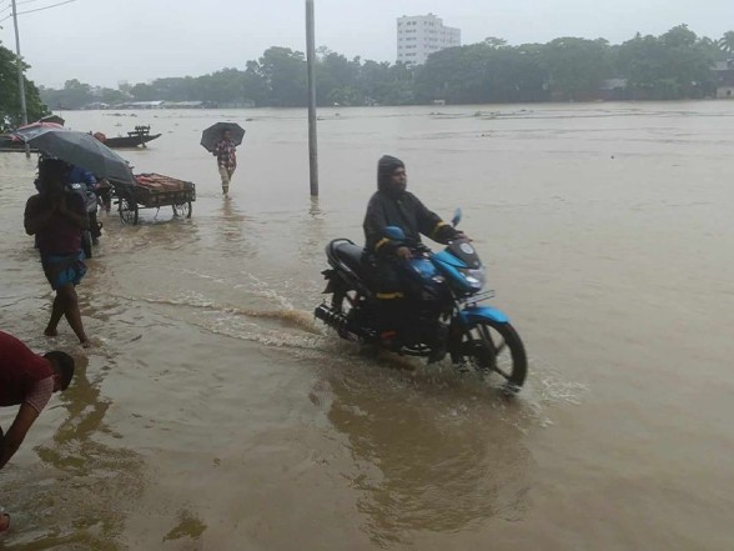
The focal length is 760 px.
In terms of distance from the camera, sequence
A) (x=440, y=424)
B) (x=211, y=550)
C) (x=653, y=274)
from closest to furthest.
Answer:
(x=211, y=550), (x=440, y=424), (x=653, y=274)

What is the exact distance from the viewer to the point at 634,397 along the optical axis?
5363 mm

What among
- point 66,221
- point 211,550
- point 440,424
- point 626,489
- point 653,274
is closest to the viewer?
point 211,550

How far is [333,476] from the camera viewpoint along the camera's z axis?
415 cm

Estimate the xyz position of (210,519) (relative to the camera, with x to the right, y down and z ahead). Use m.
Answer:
(-0.76, 1.17, 3.61)

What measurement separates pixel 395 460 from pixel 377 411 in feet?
2.31

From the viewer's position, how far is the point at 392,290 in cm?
551

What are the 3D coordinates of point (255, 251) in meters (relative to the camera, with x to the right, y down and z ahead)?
(-1.61, -0.34, 10.83)

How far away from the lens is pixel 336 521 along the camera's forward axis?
3.68 meters

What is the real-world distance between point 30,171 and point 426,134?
27.0 metres

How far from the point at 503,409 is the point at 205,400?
2009 millimetres

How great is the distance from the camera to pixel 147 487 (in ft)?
12.8

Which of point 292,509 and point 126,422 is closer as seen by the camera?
point 292,509

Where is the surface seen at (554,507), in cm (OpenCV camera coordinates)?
(94, 117, 388)

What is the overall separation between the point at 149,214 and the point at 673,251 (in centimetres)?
928

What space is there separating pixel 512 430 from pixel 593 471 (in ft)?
2.02

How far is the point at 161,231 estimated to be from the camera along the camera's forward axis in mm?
12374

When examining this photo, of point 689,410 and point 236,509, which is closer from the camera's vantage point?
point 236,509

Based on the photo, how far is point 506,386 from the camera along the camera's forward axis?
17.2ft

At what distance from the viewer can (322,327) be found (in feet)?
22.6

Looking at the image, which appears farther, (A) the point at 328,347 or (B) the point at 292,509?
(A) the point at 328,347

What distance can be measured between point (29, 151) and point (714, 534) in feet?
109

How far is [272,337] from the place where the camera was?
6604 millimetres
